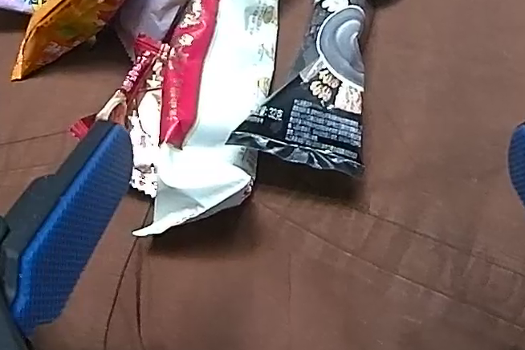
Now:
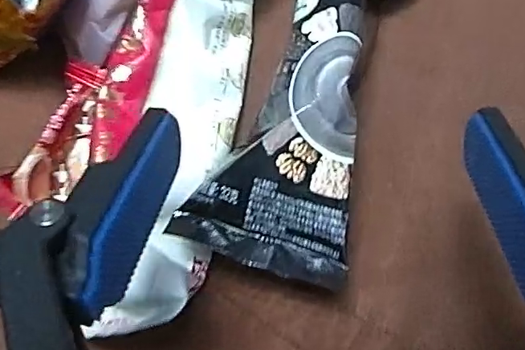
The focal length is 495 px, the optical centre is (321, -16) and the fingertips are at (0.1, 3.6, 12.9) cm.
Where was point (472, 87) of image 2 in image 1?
[447, 57]
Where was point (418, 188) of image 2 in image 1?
[410, 125]
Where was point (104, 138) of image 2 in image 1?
[176, 83]
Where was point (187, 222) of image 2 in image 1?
[242, 137]
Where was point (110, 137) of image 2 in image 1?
[179, 83]
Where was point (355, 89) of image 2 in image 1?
[362, 49]
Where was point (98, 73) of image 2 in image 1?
[161, 45]
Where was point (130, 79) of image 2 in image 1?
[192, 44]
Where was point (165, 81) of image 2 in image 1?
[218, 48]
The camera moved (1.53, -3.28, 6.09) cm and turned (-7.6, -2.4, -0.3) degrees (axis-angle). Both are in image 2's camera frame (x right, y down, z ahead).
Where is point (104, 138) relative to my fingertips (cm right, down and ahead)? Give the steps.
Match in image 1: (176, 83)
Lens distortion: too large to triangulate
Depth by eye ≈ 13.5 cm
Right of the camera ≈ -6.6 cm
Down from the camera ≈ 4.7 cm
Offset = (right, down, depth) - fingertips = (-6.6, 4.7, 13.5) - (0.1, 3.6, 12.9) = (-6.7, 1.1, 0.6) cm
Between the fingers? no
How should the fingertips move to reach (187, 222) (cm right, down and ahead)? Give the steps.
Match in image 1: (242, 137)
Lens distortion: too large to triangulate
Depth by eye ≈ 12.2 cm
Right of the camera ≈ -3.7 cm
Down from the camera ≈ 6.6 cm
Offset = (right, down, depth) - fingertips = (-3.7, 6.6, 12.2) - (0.1, 3.6, 12.9) = (-3.8, 3.0, -0.7) cm
Between the fingers? no
